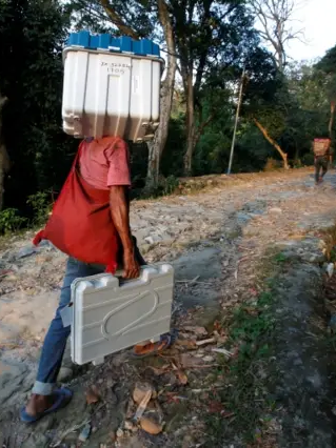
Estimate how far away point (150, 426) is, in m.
1.96
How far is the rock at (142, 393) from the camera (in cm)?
216.4
